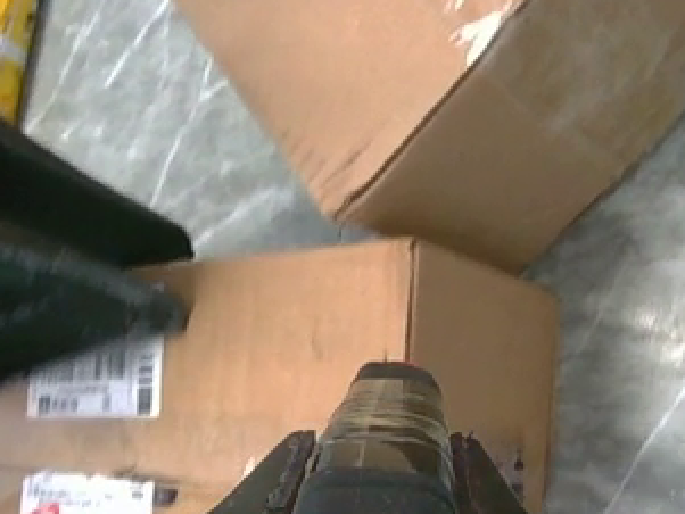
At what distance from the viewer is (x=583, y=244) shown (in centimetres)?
31.5

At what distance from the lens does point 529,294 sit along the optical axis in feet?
0.970

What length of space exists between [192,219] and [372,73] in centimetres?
22.0

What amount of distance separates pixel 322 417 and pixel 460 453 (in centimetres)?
12.4

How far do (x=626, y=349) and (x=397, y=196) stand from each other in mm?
105

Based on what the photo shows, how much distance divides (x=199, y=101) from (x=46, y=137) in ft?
0.434

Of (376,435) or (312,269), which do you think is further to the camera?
(312,269)

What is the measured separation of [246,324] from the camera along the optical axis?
279 mm

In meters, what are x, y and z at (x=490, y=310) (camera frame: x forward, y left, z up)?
(0.276, -0.046, -0.017)

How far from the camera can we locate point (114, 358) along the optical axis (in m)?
0.317

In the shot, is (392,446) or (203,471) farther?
(203,471)

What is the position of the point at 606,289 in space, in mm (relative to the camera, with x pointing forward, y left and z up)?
(306, -92, -11)

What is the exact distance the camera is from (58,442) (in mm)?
329

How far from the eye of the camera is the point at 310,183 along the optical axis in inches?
10.20

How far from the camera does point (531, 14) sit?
0.228 meters

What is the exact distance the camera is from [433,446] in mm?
121

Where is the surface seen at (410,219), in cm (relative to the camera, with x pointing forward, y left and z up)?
(26.0, -2.0, 1.1)

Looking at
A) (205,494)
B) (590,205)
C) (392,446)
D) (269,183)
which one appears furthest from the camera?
(269,183)

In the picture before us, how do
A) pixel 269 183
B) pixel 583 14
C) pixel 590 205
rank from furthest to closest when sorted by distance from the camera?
1. pixel 269 183
2. pixel 590 205
3. pixel 583 14

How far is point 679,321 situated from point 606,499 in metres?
0.064

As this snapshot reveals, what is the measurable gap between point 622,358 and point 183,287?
5.90 inches

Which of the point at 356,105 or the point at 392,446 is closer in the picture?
the point at 392,446

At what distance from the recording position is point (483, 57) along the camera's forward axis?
23.1cm
